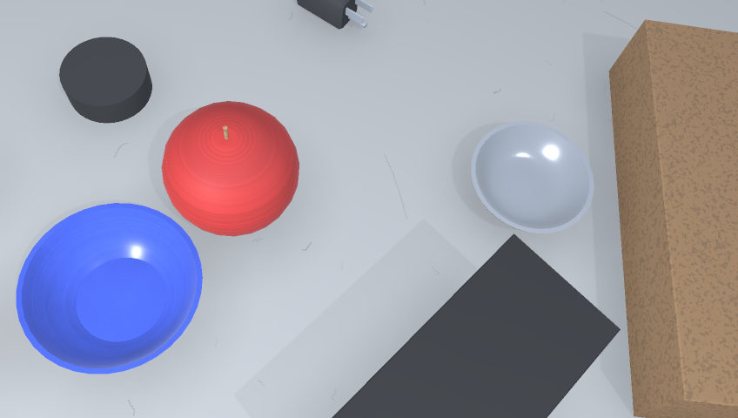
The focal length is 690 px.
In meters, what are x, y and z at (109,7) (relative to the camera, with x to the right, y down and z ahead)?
(-0.189, -0.147, 0.502)

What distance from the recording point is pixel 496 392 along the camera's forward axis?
322 mm

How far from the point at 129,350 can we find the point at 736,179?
37.7 centimetres

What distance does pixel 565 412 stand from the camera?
0.41 m

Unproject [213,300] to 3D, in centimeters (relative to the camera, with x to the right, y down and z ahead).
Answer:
(-9.5, 5.6, 41.9)

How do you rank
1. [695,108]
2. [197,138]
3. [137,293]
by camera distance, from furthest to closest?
[695,108]
[137,293]
[197,138]

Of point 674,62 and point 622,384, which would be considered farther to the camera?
point 674,62

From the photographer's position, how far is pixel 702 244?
40.1 centimetres

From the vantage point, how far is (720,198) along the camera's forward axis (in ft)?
1.36

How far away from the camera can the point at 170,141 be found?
39.5cm

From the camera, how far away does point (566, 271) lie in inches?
17.79

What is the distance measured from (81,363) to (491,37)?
364mm

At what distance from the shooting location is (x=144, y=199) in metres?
0.44

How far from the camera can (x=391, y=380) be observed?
12.55 inches

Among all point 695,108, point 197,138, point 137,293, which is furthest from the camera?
point 695,108

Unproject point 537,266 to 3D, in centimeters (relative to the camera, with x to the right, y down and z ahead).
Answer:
(8.6, 2.9, 35.1)

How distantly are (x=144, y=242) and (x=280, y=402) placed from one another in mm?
127

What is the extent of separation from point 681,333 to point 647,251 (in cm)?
6.4

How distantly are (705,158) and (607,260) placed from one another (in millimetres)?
88

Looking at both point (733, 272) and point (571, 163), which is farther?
point (571, 163)

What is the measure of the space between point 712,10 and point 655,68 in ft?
0.52

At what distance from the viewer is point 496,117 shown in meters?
0.50

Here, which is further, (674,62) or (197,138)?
(674,62)
